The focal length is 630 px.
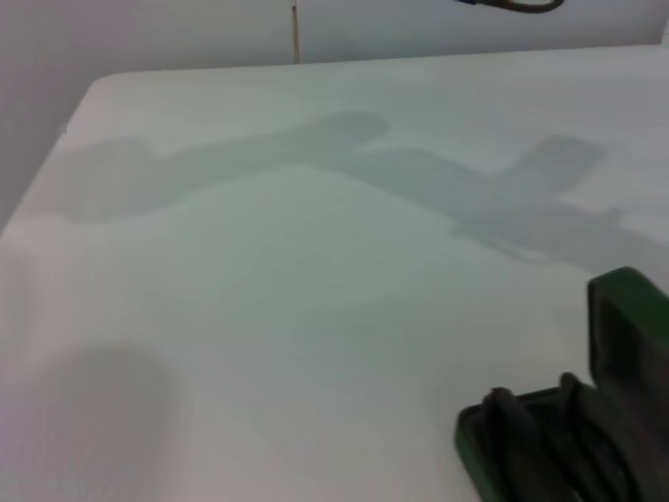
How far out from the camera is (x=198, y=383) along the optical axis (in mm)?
297

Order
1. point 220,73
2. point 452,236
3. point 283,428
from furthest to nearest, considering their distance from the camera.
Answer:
1. point 220,73
2. point 452,236
3. point 283,428

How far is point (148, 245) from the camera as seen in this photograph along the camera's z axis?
38.0cm

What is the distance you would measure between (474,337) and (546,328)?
0.122 feet

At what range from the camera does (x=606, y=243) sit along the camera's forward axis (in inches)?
14.64

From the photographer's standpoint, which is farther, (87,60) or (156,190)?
(87,60)

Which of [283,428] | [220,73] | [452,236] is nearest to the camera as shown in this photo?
[283,428]

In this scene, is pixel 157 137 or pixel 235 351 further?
pixel 157 137

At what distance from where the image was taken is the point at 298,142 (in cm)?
47.5

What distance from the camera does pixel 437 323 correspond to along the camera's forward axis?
32.4cm

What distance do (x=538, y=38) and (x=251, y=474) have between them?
1.590 ft

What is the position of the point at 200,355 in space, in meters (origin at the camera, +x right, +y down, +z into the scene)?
(-0.069, 0.050, 0.311)

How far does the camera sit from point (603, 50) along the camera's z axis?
58.5 centimetres

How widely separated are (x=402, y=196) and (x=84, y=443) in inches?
9.39

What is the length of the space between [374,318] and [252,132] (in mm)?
222

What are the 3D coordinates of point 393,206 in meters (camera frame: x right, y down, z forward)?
(0.034, -0.030, 0.407)

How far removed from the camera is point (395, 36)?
1.899 feet

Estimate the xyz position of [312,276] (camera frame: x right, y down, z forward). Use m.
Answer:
(-0.017, 0.013, 0.355)

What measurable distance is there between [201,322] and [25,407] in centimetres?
8.8

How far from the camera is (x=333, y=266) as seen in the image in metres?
0.36

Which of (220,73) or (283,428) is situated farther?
(220,73)

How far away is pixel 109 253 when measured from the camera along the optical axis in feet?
1.23

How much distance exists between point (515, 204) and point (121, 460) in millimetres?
272
